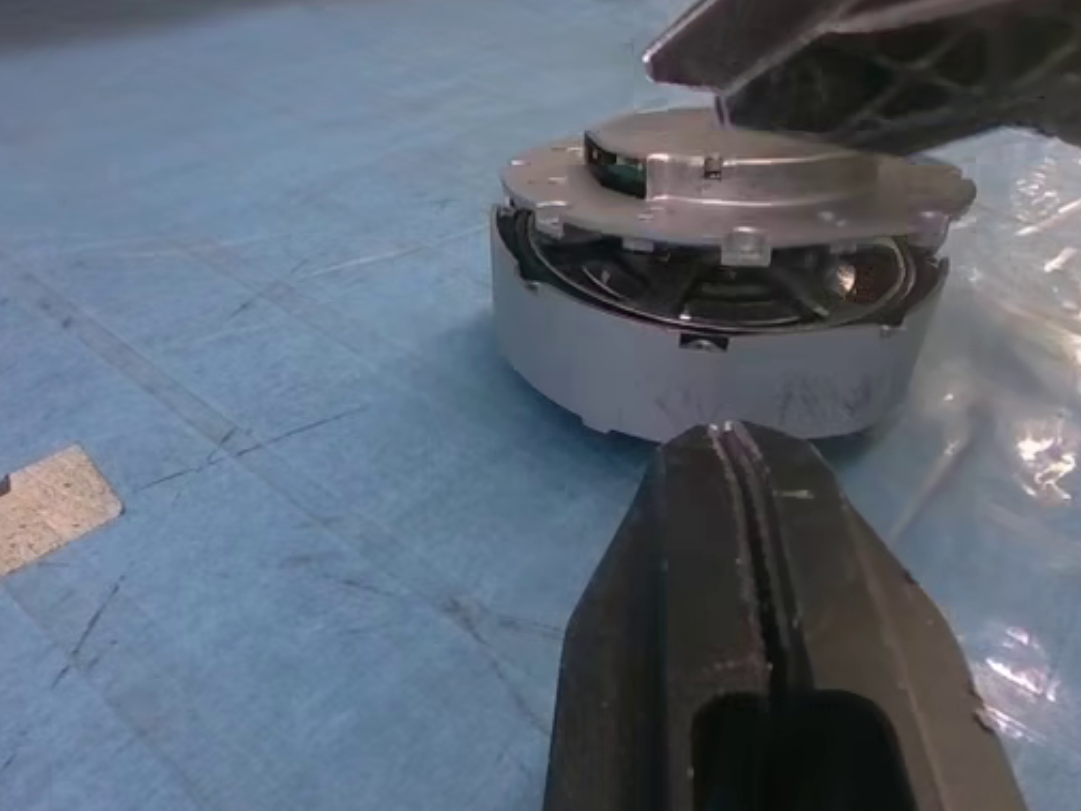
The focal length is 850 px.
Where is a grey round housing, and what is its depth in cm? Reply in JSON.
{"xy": [692, 270], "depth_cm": 14.3}
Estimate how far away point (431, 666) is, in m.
0.122
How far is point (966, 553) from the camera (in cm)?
15.1
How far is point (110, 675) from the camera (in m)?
0.118
